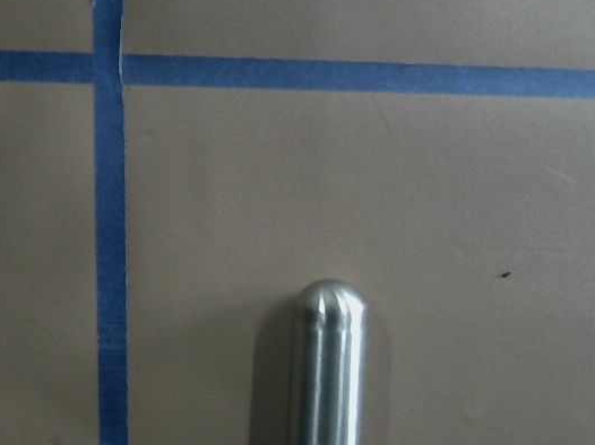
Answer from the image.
Input: How long would a straight line from the spot at (144, 49) to the spot at (53, 328) be?
(1) 8.2 in
(2) 3.8 in
(3) 1.8 in
(4) 0.8 in
Output: (2)
Input: How long would a straight line from the spot at (68, 79) to the spot at (256, 94) be?
(1) 1.1 in
(2) 1.6 in
(3) 2.4 in
(4) 0.8 in
Output: (3)
Input: How long would a straight line from the spot at (332, 395) to the spot at (130, 241) be?
(1) 1.7 in
(2) 6.5 in
(3) 3.3 in
(4) 0.9 in
Output: (3)
Input: Given 5 in, is the spot at (256, 94) nearer the camera than that?
(1) No
(2) Yes
Output: (1)
Input: Where along the depth axis is the spot at (53, 328), counting from the camera?
(1) 14.6 in
(2) 6.9 in
Output: (2)
Input: Give me the range from the camera to the spot at (151, 42).
(1) 3.7 in
(2) 6.8 in
(3) 1.1 in
(4) 2.0 in
Output: (2)
Input: what is distance of the spot at (332, 395) to the camera
(1) 2.8 in
(2) 1.8 in
(3) 6.7 in
(4) 4.3 in
Output: (3)
